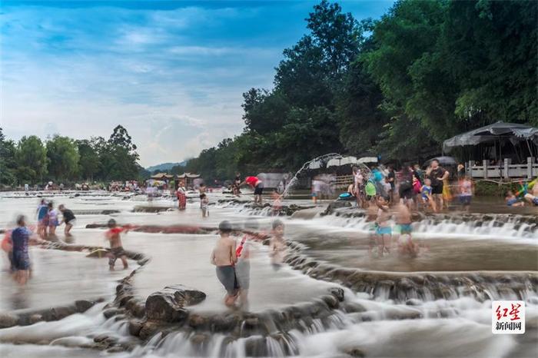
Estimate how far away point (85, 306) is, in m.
9.785
